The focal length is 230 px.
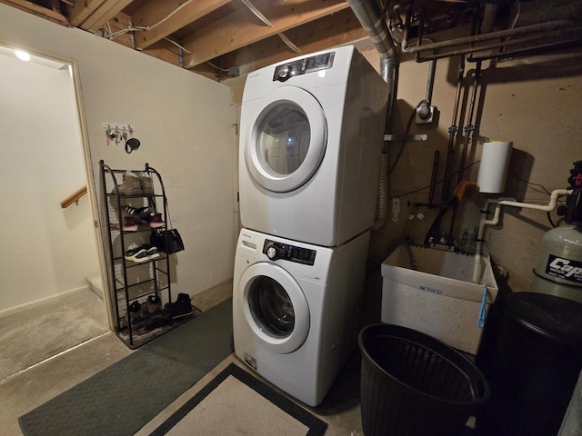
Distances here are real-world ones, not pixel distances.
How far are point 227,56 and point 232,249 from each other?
2.12 meters

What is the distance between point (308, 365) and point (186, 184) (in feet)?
6.14

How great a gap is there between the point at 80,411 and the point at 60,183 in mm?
2127

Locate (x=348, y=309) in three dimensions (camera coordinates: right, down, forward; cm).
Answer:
(35, 56, 139)

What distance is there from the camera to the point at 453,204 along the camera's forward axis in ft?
4.98

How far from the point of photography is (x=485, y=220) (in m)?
1.43

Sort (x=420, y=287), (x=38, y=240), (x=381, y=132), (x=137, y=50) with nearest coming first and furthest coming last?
1. (x=420, y=287)
2. (x=381, y=132)
3. (x=137, y=50)
4. (x=38, y=240)

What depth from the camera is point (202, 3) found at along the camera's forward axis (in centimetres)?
143

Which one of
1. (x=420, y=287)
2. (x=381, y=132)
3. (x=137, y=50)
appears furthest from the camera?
(x=137, y=50)

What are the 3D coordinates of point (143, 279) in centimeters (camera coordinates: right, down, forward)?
(-130, 54, 201)

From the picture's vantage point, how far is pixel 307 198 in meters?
1.12

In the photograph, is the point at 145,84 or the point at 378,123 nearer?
the point at 378,123

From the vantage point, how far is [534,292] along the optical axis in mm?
1168

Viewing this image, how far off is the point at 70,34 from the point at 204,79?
38.4 inches

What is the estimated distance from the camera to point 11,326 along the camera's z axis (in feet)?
6.24

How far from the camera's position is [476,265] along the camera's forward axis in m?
1.42

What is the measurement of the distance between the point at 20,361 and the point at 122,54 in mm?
2292

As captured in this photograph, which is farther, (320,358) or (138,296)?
(138,296)

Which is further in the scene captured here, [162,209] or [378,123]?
[162,209]

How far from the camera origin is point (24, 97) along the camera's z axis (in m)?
2.03

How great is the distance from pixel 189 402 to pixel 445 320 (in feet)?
4.80

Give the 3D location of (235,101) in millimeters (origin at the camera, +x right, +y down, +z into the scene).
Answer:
(-613, -1281, 2504)

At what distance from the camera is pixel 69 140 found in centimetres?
233
